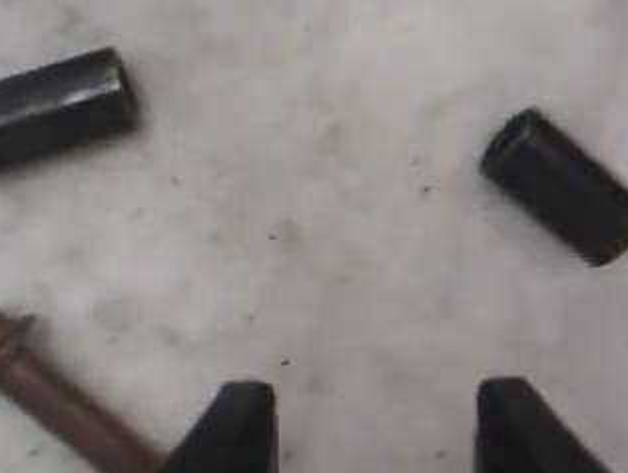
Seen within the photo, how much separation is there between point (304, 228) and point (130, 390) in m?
0.050

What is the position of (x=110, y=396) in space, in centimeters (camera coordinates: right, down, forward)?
(-4.3, 3.4, 21.3)

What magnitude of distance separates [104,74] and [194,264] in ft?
0.147

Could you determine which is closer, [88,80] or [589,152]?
[88,80]

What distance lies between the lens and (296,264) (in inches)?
8.34

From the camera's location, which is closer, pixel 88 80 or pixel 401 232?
pixel 88 80

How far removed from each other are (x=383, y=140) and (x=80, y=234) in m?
0.067

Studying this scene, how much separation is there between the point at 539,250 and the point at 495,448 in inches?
4.54

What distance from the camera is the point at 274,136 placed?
8.19 inches

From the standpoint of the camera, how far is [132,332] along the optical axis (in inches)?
8.33

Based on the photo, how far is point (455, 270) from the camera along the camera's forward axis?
214 millimetres

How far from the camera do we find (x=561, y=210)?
200 mm

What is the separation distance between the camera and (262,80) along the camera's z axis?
0.206 m

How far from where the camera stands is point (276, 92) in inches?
8.15

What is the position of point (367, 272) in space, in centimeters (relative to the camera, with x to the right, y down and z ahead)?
(1.2, 0.8, 21.3)

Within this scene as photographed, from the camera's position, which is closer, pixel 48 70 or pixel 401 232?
pixel 48 70

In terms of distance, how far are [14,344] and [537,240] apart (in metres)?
0.111

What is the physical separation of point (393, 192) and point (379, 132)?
13 mm

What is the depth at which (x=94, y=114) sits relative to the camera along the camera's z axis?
0.192 metres

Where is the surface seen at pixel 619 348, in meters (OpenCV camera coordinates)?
(0.069, 0.025, 0.219)

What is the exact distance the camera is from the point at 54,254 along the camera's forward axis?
8.20 inches
